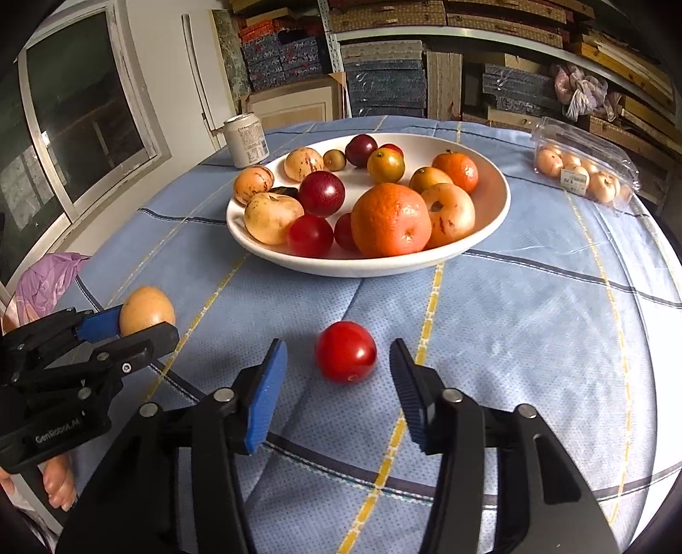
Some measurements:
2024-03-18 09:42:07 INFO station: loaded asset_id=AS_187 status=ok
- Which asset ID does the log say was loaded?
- The log says asset AS_187 was loaded.
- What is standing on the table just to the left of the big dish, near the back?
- A drink can
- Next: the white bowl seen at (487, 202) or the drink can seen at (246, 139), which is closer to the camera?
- The white bowl.
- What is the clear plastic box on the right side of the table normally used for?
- It is normally used for packing and protecting food such as eggs or fruit.
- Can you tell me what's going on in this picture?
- Two black robotic grippers are at work over a table with a blue cloth, one holding an egg-like object and the other open around a small red fruit, with a dish of mixed round produce behind them.
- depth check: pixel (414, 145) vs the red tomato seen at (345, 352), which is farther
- Pixel (414, 145).
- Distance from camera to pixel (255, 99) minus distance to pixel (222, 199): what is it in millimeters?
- 883 millimeters.
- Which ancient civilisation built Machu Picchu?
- Machu Picchu was built by the Inca.
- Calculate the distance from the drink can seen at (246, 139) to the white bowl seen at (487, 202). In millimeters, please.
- 363 millimeters.
